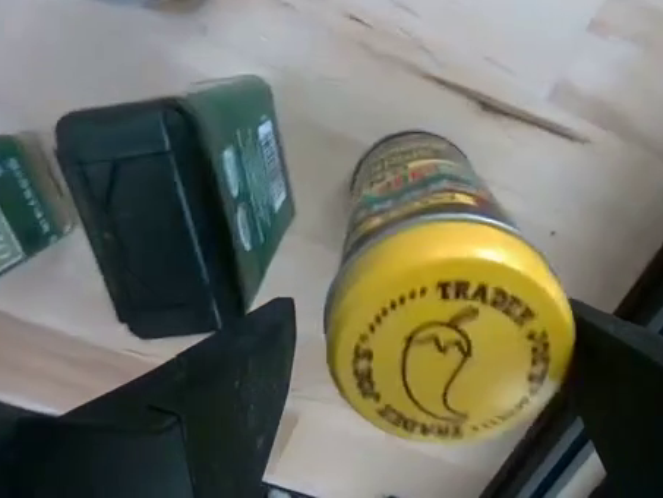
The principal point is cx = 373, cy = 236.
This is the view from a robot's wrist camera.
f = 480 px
**Question:** where is the upright yellow-topped jar relative to the camera? answer as x, y, z in mm, using x forward, y right, z up.
**Answer:** (88, 12, -17)

